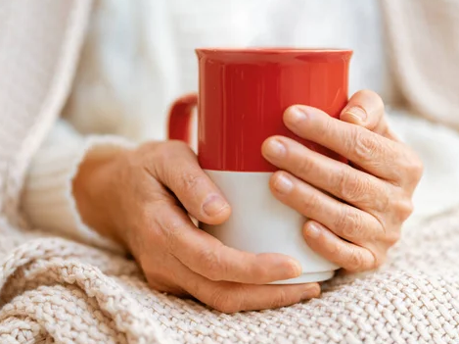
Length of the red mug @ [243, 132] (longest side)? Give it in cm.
10.5 cm
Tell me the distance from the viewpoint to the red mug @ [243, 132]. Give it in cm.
46.2 cm
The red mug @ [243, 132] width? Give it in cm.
7.4 cm
